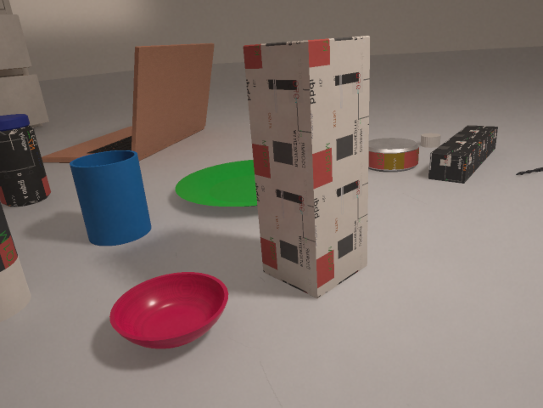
(1) Is the box located at x=310, y=157 nearer the camera than point x=46, y=144, or is it the reverse? Reply in plain English.
Solution: That's the box located at x=310, y=157.
(2) Measure the straight-line distance from the box located at x=310, y=157 to the mug located at x=111, y=197. In inches, please. Reply in plain English.
Solution: The distance is about 9.6 in.
(3) Please compare the mug located at x=111, y=197 and the can located at x=393, y=155 and say which is nearer to the camera. Reply in plain English.
Solution: I'd say the mug.
(4) Range to point x=53, y=304? In inches, please. Reply in plain English.
Solution: 13.8 in from the camera.
(5) Can you tell how far point x=158, y=313 is from the camera? In inches, please. Reply in plain English.
Solution: Approximately 12.6 in.
